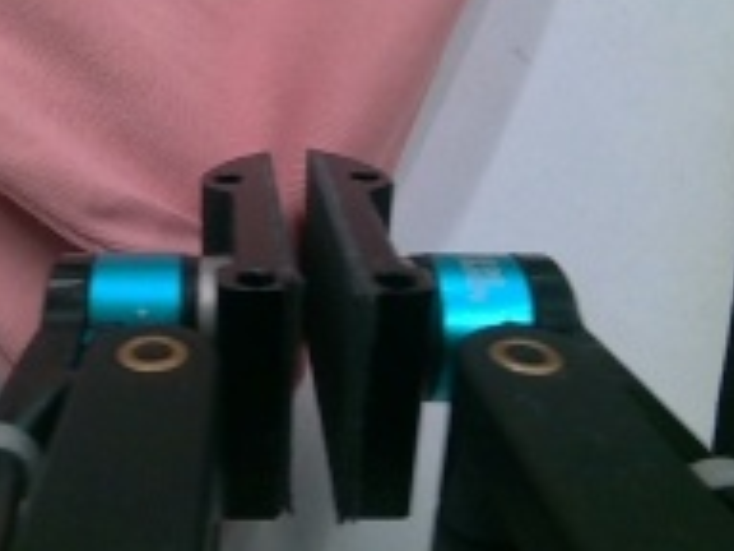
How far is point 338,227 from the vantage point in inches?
3.49

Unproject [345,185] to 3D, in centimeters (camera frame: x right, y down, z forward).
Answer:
(-0.3, -1.0, 9.6)

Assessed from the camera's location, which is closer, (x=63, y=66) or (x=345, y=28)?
(x=63, y=66)

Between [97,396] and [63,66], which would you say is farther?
[63,66]

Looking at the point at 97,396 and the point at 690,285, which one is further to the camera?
the point at 690,285

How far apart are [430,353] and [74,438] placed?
0.037 metres

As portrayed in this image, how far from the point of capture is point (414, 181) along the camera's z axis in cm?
14.1

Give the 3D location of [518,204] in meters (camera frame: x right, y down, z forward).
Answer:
(0.025, -0.012, 0.146)

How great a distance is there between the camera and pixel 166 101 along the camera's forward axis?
117 millimetres

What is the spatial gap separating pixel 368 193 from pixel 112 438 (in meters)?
0.046

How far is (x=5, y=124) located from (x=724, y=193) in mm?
125

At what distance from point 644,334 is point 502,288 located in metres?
0.065

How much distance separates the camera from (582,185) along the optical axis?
152 millimetres

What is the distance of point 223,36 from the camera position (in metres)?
0.133

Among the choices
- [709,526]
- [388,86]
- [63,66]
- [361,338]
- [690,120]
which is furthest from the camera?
[690,120]

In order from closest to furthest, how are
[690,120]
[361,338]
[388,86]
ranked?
[361,338] → [388,86] → [690,120]

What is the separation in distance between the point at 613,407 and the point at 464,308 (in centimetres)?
1.8

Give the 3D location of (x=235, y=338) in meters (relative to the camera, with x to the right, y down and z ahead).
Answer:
(-0.013, 0.006, 0.078)

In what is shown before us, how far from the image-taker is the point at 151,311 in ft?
0.257

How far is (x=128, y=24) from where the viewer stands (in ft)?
0.403

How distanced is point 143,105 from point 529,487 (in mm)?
76

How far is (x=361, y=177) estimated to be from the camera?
0.099 m

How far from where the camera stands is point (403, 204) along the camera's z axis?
138mm
